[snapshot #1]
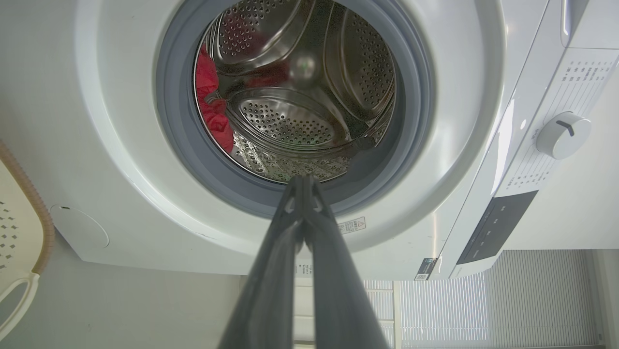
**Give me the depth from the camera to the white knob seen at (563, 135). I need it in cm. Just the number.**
27.0

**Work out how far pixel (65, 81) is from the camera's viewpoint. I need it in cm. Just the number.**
27.7

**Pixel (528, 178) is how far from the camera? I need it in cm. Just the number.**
32.8

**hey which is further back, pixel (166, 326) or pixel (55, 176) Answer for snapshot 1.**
pixel (166, 326)

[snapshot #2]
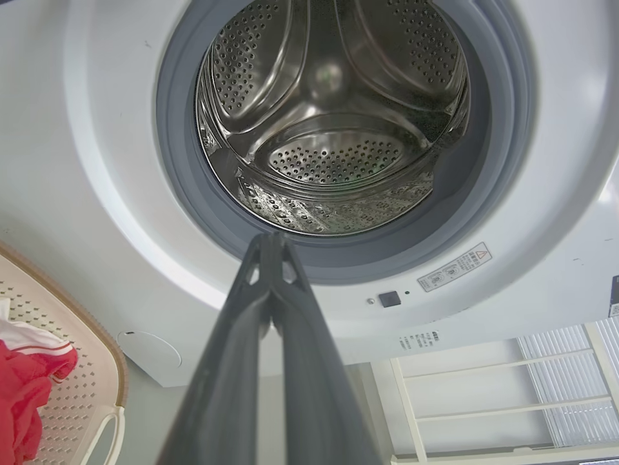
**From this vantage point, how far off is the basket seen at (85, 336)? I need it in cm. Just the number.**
38.5

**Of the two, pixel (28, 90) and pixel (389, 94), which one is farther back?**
pixel (389, 94)

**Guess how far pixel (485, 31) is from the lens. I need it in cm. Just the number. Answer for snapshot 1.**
23.6

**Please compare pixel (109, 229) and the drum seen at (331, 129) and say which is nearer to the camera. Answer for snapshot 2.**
pixel (109, 229)

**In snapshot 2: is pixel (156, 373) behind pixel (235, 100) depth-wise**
no

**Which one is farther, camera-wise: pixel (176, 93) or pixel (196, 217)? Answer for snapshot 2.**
pixel (196, 217)

